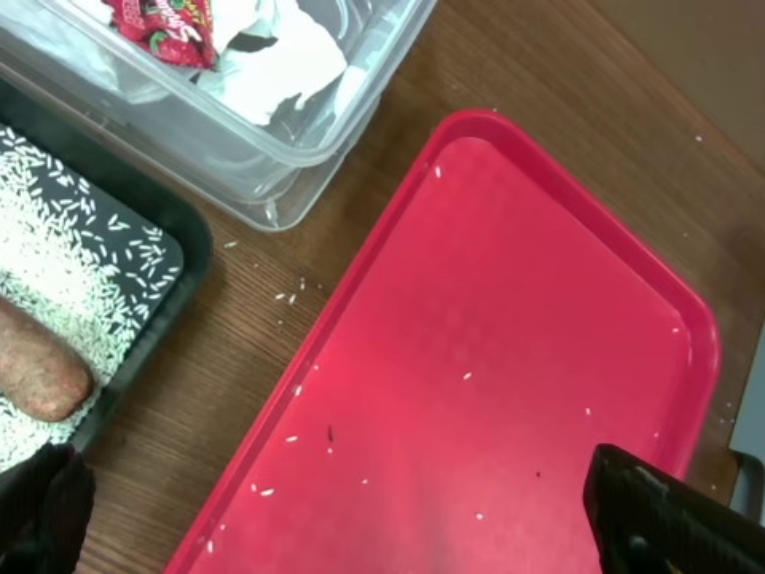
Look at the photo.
For the red-and-white wrapper at pixel (164, 24), give the up-or-down offset from the gripper's boresight in the wrist image.
Up 7.8 cm
Whether the red-and-white wrapper at pixel (164, 24) is to the gripper's right. Write 1 for yes and 0 for no.
0
Would moving the gripper 49 cm in its pointing direction leave it still before the red-and-white wrapper at pixel (164, 24)? Write 1 for yes and 0 for no.
0
Current distance from fingertips to the black tray at pixel (155, 295)?
20.5 cm
